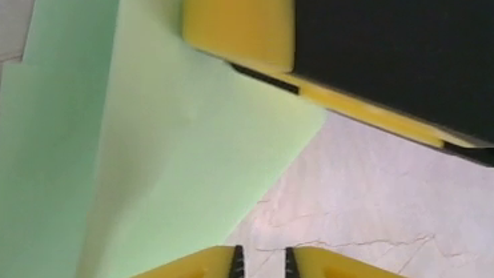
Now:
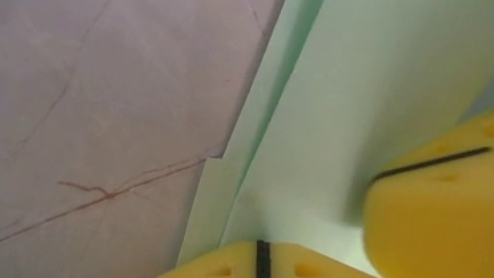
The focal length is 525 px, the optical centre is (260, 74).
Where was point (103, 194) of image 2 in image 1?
out of view
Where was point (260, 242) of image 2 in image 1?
on the gripper
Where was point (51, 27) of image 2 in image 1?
out of view
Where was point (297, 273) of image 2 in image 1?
on the gripper
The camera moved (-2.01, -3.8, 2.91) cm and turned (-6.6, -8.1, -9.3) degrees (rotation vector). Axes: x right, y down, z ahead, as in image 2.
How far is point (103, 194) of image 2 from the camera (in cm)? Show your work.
In image 1: out of view, so can't triangulate
Depth ~ 7.6 cm
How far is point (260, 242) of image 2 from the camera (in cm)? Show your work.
In image 1: it moves with the camera, so can't triangulate
Depth ~ 8.9 cm
